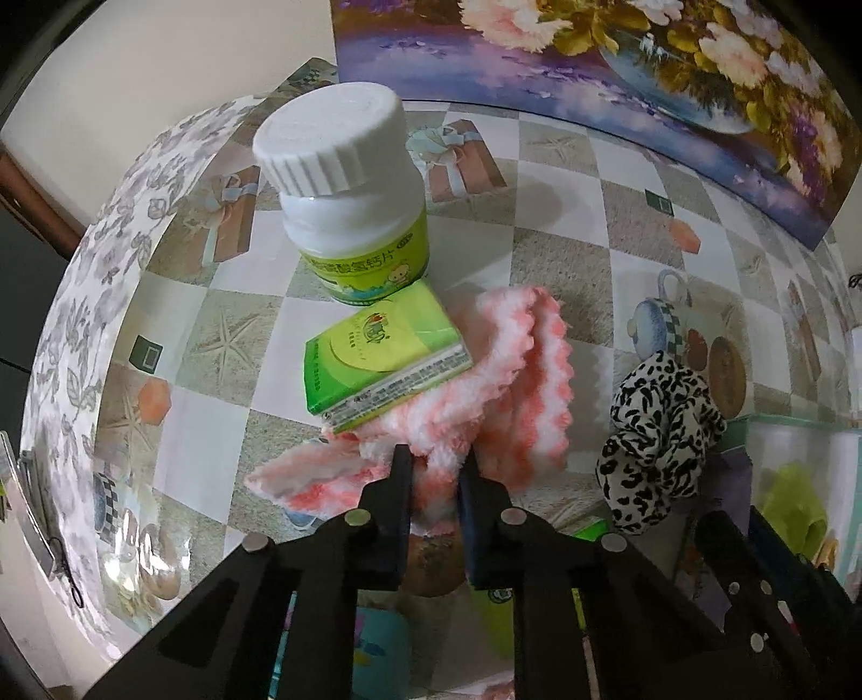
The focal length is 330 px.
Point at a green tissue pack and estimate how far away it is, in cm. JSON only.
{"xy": [402, 346], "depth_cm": 11.9}
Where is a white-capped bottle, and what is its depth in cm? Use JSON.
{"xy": [333, 154], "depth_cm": 7.4}
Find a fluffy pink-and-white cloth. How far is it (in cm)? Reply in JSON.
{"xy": [507, 407], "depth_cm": 13.1}
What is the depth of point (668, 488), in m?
0.10
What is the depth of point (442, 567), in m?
0.13
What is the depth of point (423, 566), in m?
0.14
